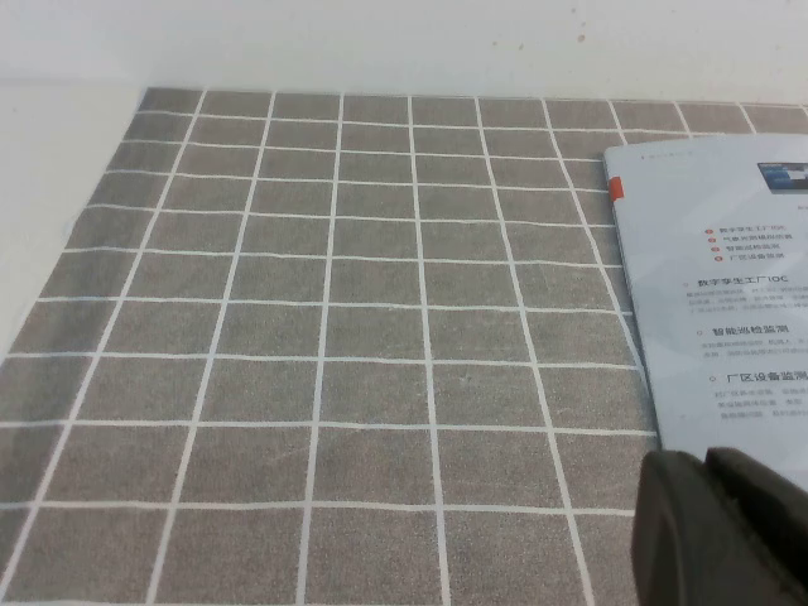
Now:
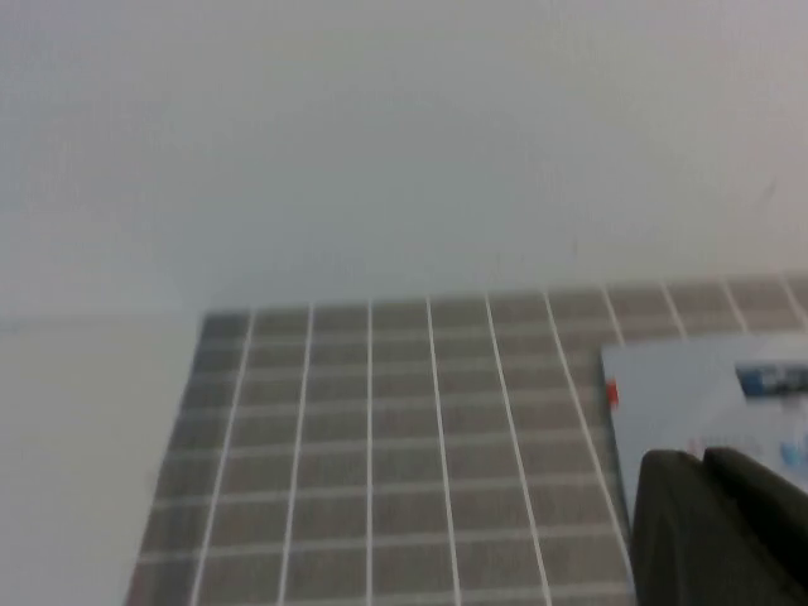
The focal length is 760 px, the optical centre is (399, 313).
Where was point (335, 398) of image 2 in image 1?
[294, 172]
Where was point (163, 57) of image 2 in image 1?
out of view
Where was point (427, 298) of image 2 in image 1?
[408, 96]
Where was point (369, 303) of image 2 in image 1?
[341, 95]
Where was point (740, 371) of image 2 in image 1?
[764, 168]
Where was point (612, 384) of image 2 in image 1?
[616, 180]
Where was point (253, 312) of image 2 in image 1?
[205, 90]
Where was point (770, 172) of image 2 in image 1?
out of view
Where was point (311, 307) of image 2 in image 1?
[273, 92]
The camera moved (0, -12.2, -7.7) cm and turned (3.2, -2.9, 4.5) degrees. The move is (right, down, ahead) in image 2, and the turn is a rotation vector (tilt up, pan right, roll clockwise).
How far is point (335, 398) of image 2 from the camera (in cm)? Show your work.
Match in image 1: (294, 172)
Lens distortion: small
Without the rotation = (294, 172) rotated by (-3.2, 2.9, -4.5) degrees = (325, 223)
Disparity in y = 223 − 398 = -175 px
Pixels from centre = 223 − 313 = -90 px
Depth = (focal length × move down − pixels from centre × move ahead) ÷ disparity = (760 × (-12.2) − (-90) × (-7.7)) ÷ (-175) = (-9272 − 693) ÷ (-175) = -9965 ÷ (-175) = 56.9 cm
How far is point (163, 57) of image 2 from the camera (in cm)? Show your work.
Match in image 1: out of view, so can't triangulate
Depth ≈ 52.0 cm
